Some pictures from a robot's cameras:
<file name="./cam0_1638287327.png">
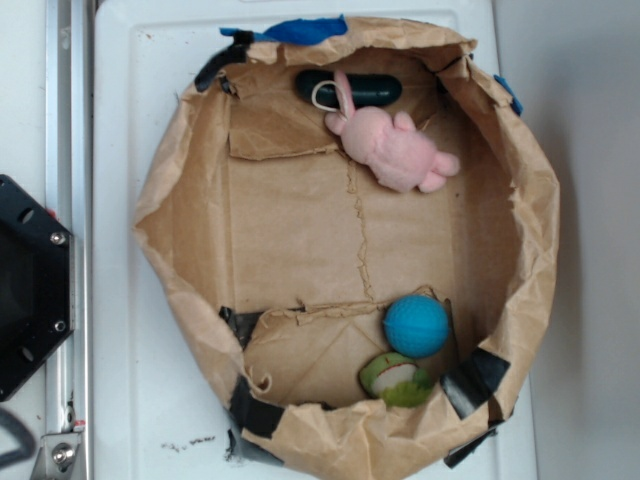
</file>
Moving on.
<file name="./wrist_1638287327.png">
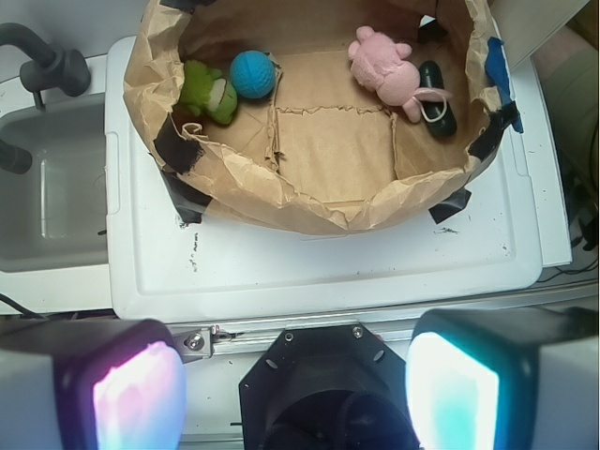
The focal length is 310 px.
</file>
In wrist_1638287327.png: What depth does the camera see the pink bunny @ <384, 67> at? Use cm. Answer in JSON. {"answer_cm": 25.5}
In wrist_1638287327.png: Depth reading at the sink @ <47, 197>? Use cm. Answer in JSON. {"answer_cm": 39.0}
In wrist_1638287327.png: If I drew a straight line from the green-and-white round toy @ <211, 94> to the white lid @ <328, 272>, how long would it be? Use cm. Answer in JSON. {"answer_cm": 19.2}
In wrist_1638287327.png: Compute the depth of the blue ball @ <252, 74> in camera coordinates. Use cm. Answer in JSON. {"answer_cm": 26.2}
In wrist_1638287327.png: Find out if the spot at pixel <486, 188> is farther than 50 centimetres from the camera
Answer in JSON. {"answer": false}
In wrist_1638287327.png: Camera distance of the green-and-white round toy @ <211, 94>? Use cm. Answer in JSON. {"answer_cm": 27.1}
